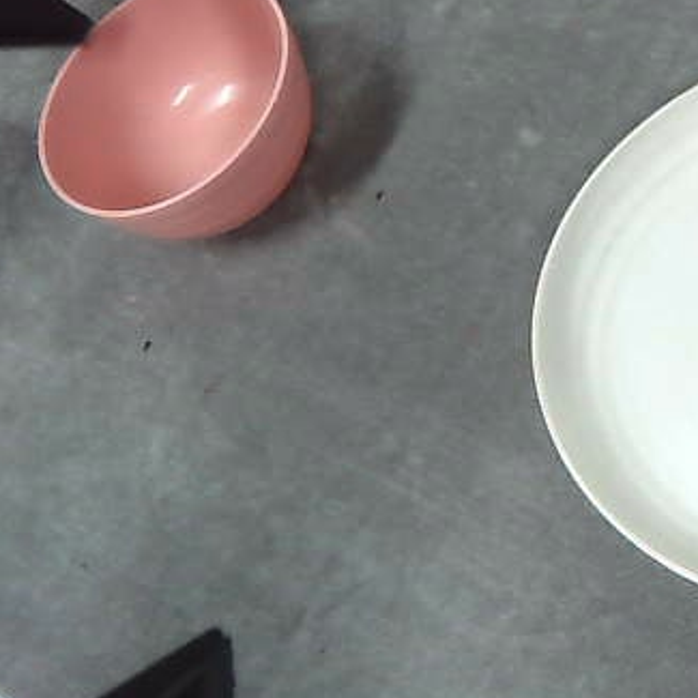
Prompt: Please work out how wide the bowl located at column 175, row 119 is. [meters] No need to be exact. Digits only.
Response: 0.12

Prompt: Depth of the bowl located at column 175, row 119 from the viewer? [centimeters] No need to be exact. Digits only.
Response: 45

